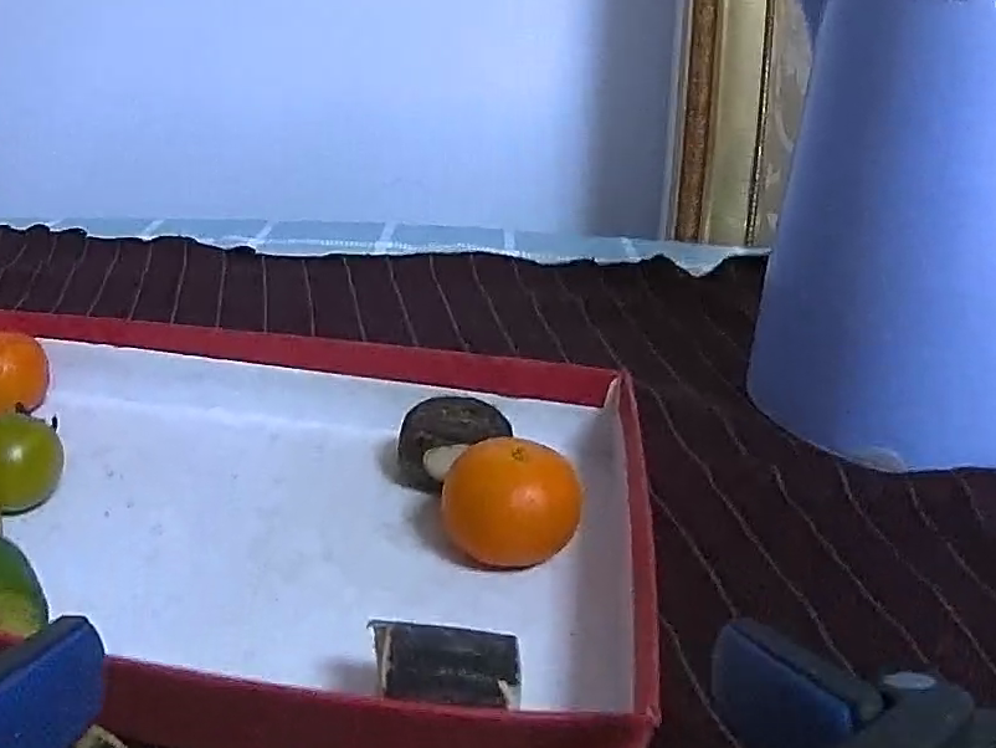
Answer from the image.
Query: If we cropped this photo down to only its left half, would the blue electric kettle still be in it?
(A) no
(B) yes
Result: A
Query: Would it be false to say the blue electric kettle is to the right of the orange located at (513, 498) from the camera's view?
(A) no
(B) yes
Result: A
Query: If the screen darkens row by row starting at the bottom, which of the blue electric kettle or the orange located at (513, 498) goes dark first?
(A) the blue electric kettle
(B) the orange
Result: B
